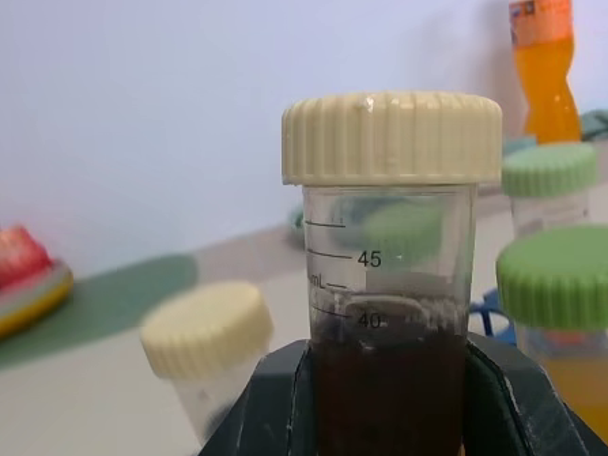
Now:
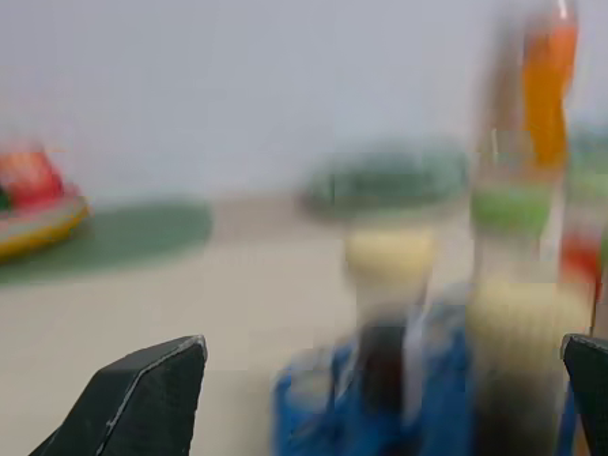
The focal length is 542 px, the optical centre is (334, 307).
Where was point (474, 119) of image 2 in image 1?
hidden
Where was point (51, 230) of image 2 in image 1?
[30, 308]
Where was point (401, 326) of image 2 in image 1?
hidden
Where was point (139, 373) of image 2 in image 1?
on the gripper
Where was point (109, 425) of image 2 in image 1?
on the gripper
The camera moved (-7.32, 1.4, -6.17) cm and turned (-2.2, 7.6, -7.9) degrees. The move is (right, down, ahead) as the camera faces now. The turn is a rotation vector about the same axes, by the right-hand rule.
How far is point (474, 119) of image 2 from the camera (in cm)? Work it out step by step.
In image 1: hidden, so can't triangulate
Estimated depth ≈ 72.0 cm
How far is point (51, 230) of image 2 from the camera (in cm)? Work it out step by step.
In image 1: (30, 308)
Lens distortion: small
With the camera's turn undone = (30, 308) rotated by (2.2, -7.6, 7.9) degrees = (-69, 235)
Parallax in x = -69 − 51 = -120 px
Pixels from centre = -69 − 334 = -403 px
Depth = (focal length × move right − pixels from centre × move ahead) / parallax = (542 × (-7.32) − (-403) × (-6.17)) / (-120) = (-3967.44 − 2486.51) / (-120) = -6453.95 / (-120) = 53.8 cm
